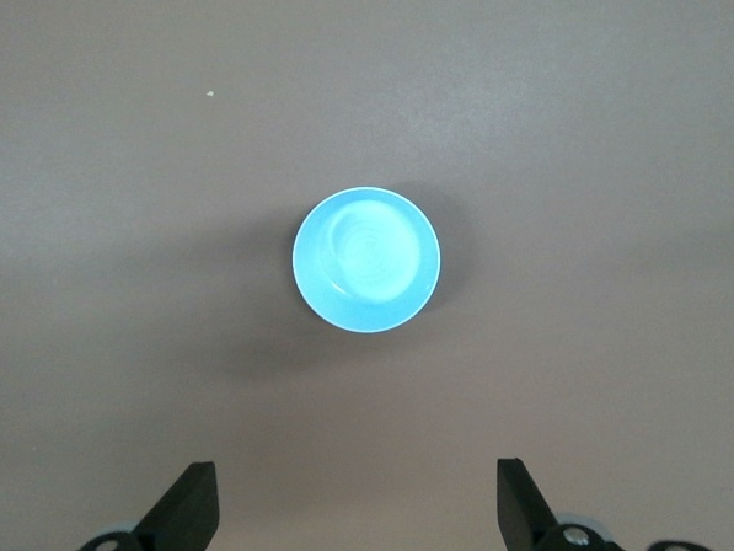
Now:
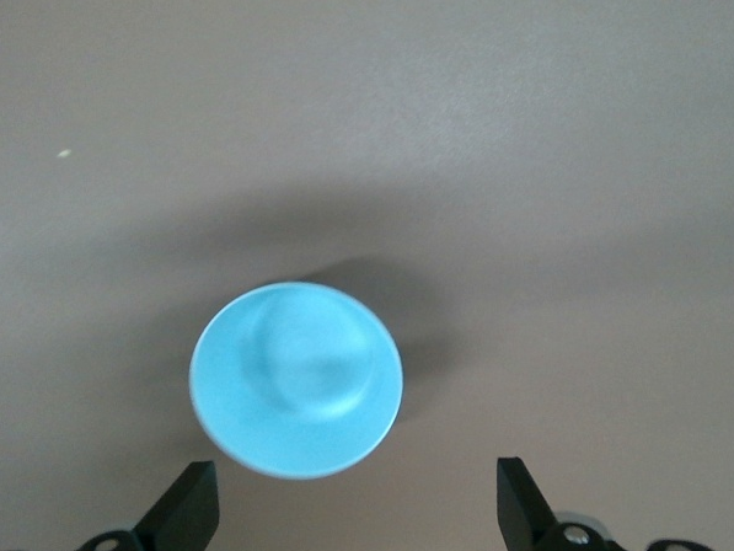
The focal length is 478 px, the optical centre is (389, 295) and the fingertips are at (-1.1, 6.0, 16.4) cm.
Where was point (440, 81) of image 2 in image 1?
[477, 56]
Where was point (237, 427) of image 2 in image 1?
[317, 296]
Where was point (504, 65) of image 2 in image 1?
[523, 47]
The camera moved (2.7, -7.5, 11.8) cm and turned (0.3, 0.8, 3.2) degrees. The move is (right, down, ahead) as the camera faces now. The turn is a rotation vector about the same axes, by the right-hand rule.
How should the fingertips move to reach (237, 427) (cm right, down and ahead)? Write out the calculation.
In image 1: (317, 296)
Lens distortion: small
Without the rotation = (317, 296) rotated by (-0.3, -0.8, -3.2) degrees = (310, 303)
Shift in y = 303 − 427 = -124 px
Pixels from centre = 303 − 295 = 8 px
Depth = (focal length × move down − pixels from centre × move ahead) ÷ shift = (478 × (-7.5) − 8 × 11.8) ÷ (-124) = (-3585 − 94.4) ÷ (-124) = -3679.4 ÷ (-124) = 29.7 cm
Right of the camera = (x − centre x) × depth ÷ focal length = (237 − 389) × 29.7 ÷ 478 = -9.4 cm
Down from the camera = (y − centre y) × depth ÷ focal length = (427 − 295) × 29.7 ÷ 478 = 8.2 cm
Offset = (right, down, depth) − fingertips = (-9.4, 8.2, 29.7) − (-1.1, 6.0, 16.4) = (-8.3, 2.2, 13.3) cm
Between the fingers? no
